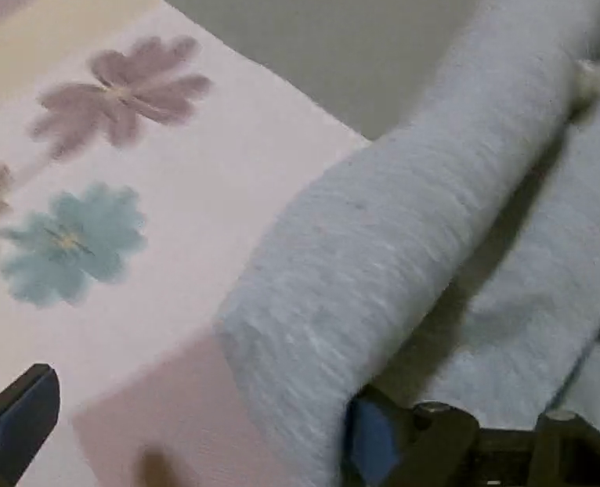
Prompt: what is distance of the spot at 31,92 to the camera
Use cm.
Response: 33.6

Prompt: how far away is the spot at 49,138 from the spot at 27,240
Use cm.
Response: 7.6

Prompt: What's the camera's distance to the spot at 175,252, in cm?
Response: 24.0

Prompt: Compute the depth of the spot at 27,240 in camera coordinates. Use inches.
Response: 10.2

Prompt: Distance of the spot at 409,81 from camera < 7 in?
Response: no

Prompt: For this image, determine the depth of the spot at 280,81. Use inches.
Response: 11.8

